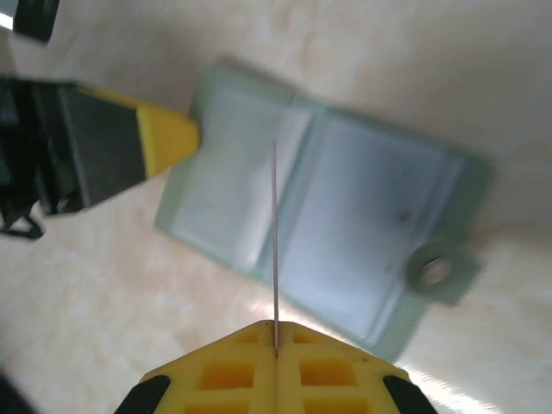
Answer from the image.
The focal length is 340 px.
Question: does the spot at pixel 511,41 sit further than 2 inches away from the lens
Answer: yes

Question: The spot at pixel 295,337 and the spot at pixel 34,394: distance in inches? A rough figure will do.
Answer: 16 inches

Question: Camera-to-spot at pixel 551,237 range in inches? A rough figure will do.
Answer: 5 inches

